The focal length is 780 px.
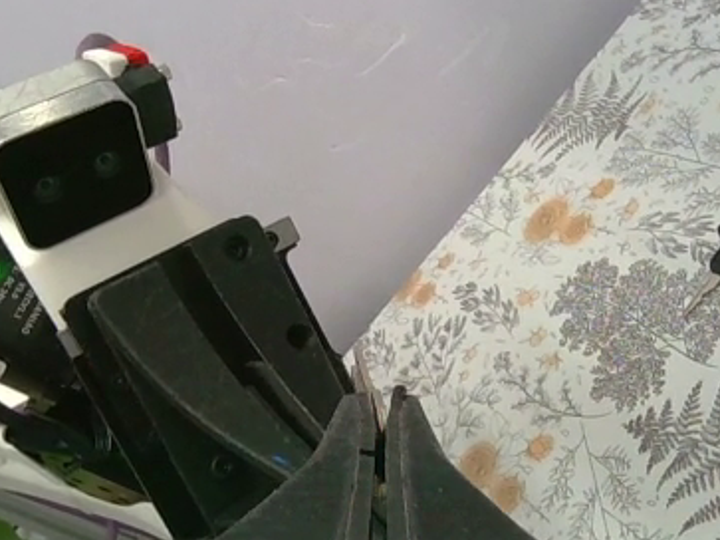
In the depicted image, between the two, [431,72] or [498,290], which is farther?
[431,72]

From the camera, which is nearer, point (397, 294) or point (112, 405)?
point (112, 405)

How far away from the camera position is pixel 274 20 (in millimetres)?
698

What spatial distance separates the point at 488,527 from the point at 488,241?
2.036 feet

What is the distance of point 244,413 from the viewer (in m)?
0.204

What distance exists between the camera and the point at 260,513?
90mm

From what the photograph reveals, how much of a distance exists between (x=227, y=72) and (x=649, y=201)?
1.242ft

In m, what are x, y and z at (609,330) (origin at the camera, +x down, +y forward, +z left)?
(0.041, 0.516, -0.168)

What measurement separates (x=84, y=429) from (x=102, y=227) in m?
0.140

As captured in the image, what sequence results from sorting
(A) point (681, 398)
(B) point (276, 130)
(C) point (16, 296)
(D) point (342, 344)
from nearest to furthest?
(C) point (16, 296)
(A) point (681, 398)
(B) point (276, 130)
(D) point (342, 344)

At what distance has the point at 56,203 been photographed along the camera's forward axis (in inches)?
8.88

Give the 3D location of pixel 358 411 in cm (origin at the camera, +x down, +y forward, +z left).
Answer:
(2.4, 13.3, 0.0)

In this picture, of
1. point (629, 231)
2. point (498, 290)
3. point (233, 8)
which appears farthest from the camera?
point (233, 8)

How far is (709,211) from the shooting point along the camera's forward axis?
0.509 meters

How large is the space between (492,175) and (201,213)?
585mm

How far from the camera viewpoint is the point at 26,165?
213mm

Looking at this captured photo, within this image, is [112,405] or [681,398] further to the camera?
[681,398]

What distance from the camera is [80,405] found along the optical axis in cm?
33.8

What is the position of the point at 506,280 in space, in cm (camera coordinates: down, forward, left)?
(0.9, 63.9, -12.1)

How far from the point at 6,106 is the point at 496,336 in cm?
45.4

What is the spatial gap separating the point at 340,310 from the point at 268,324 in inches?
23.43

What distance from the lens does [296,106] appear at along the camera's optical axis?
2.395 feet

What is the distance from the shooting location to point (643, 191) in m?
0.570
